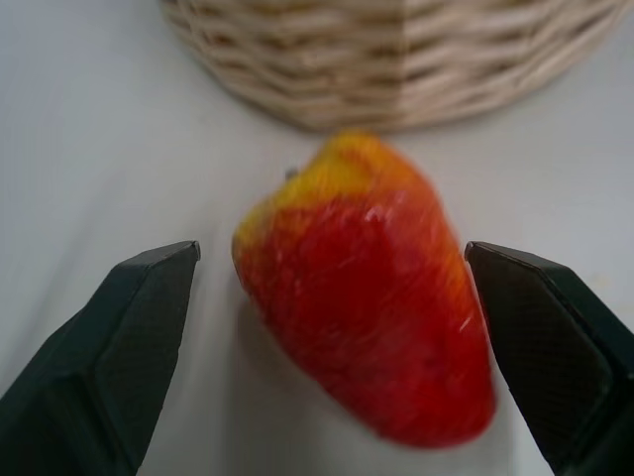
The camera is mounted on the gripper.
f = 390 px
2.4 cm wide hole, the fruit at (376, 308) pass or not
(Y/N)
N
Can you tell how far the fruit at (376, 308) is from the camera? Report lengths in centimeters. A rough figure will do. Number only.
7
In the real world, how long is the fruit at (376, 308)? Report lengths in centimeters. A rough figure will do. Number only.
7
